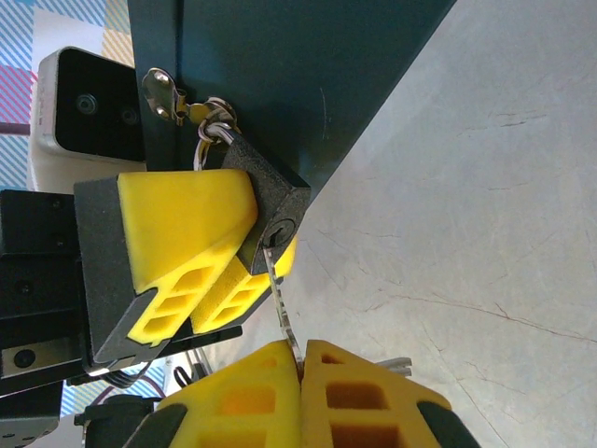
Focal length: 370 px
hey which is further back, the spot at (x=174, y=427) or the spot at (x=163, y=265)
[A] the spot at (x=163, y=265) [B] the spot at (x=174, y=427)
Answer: [A]
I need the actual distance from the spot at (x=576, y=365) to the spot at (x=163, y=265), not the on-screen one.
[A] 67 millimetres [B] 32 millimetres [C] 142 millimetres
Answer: [C]
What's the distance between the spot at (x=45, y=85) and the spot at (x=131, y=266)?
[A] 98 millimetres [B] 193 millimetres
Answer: [A]
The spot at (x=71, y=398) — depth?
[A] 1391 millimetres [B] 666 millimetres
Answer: [B]
